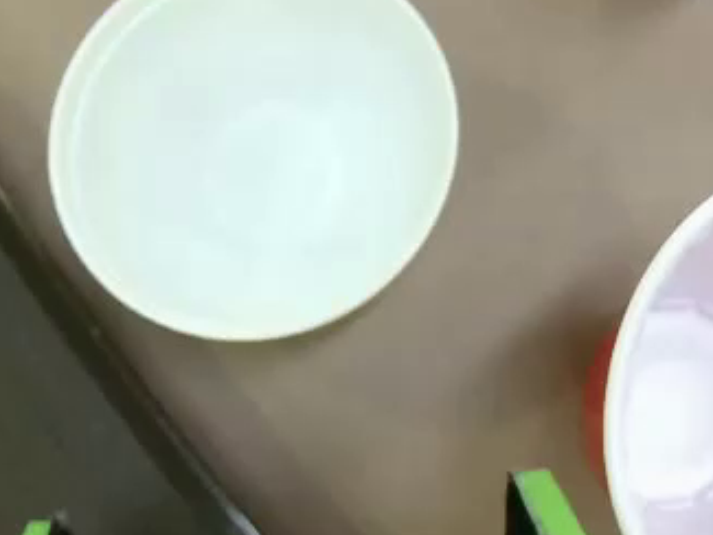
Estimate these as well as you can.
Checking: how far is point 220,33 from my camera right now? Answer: From the viewpoint of this photo, point 220,33 is 0.218 m away.
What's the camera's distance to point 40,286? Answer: From the viewpoint of this photo, point 40,286 is 0.248 m away.
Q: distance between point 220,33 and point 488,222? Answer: Point 220,33 and point 488,222 are 0.101 m apart.
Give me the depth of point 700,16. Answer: Point 700,16 sits 0.257 m from the camera.
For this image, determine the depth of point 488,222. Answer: From the viewpoint of this photo, point 488,222 is 0.250 m away.
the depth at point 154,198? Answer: The distance from the camera to point 154,198 comes out to 0.222 m.
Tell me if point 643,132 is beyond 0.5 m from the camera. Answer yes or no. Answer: no
